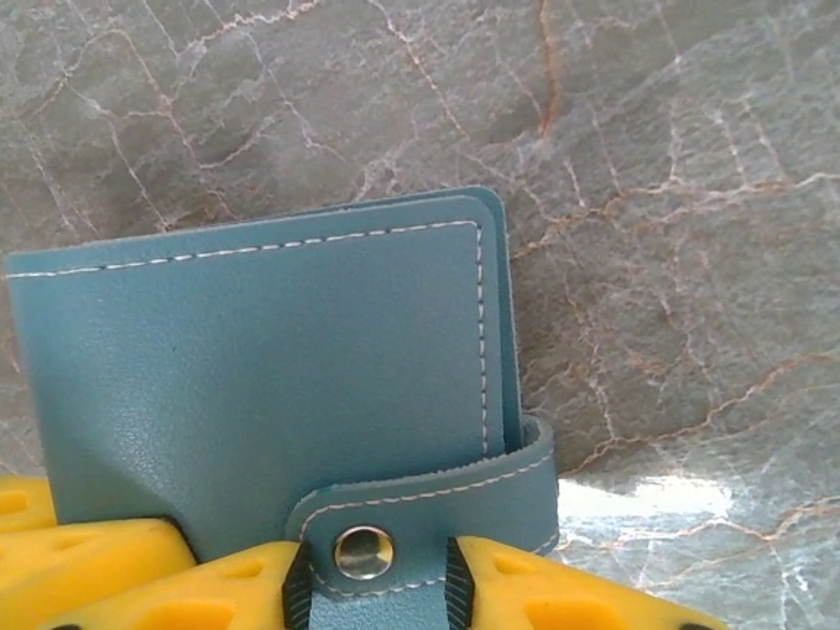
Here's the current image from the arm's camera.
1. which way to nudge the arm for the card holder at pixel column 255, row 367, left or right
left
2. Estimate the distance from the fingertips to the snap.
0.6 cm
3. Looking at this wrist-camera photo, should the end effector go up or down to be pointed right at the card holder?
up
